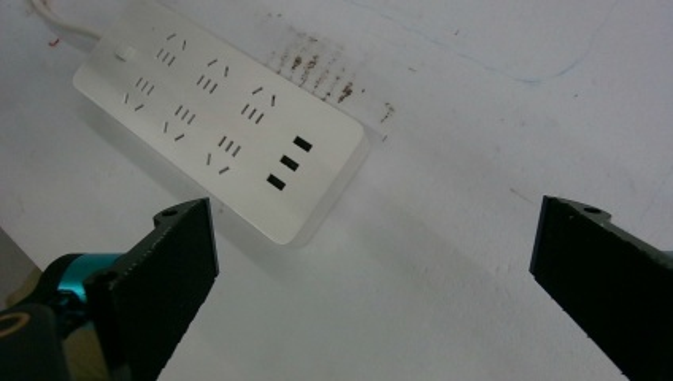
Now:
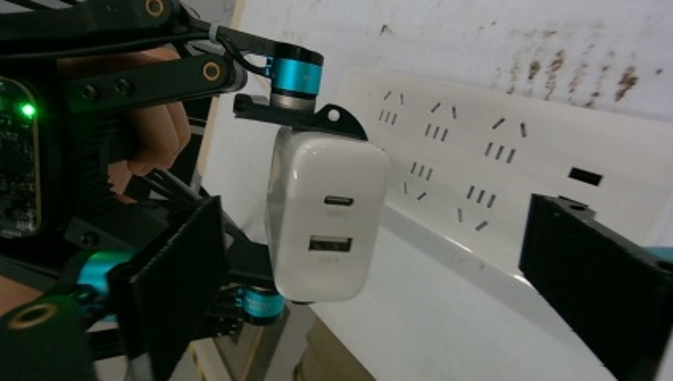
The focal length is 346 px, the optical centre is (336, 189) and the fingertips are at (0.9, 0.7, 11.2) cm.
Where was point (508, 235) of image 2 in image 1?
[243, 181]
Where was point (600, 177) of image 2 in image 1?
[311, 146]
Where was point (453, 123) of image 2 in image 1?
[223, 80]
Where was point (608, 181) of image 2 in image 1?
[314, 150]
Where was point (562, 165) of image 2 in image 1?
[291, 133]
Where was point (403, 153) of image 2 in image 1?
[172, 94]
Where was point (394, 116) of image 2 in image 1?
[172, 58]
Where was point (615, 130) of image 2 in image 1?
[326, 116]
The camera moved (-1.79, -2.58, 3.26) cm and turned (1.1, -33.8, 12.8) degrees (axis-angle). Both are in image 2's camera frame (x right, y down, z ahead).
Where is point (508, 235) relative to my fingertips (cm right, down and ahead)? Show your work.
Match in image 1: (243, 181)
Lens distortion: small
Corrected for the turn = (243, 181) rotated by (-1.1, 33.8, -12.8) degrees = (453, 185)
Shift in x = 453 - 508 = -55 px
Pixels from centre = 453 - 336 = 117 px
Depth = (focal length * move right - pixels from centre * move ahead) / shift = (346 * (-1.79) - 117 * 3.26) / (-55) = (-619.34 - 381.42) / (-55) = -1000.76 / (-55) = 18.2 cm
Right of the camera = (x - centre x) * depth / focal length = (508 - 336) * 18.2 / 346 = 9.0 cm
Down from the camera = (y - centre y) * depth / focal length = (235 - 189) * 18.2 / 346 = 2.4 cm
From the fingertips = (right, down, depth) - fingertips = (9.0, 2.4, 18.2) - (0.9, 0.7, 11.2) = (8.1, 1.7, 7.0) cm
Would closing now pinch that exact spot? no
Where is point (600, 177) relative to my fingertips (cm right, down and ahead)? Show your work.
Match in image 1: (311, 146)
Lens distortion: small
Corrected for the turn = (311, 146) rotated by (-1.1, 33.8, -12.8) degrees = (521, 130)
Shift in x = 521 - 600 = -79 px
Pixels from centre = 521 - 336 = 185 px
Depth = (focal length * move right - pixels from centre * move ahead) / shift = (346 * (-1.79) - 185 * 3.26) / (-79) = (-619.34 - 603.1) / (-79) = -1222.44 / (-79) = 15.5 cm
Right of the camera ≈ 12.0 cm
Down from the camera ≈ -0.6 cm
From the fingertips = (right, down, depth) - fingertips = (12.0, -0.6, 15.5) - (0.9, 0.7, 11.2) = (11.1, -1.3, 4.3) cm
Would closing now pinch that exact spot? no
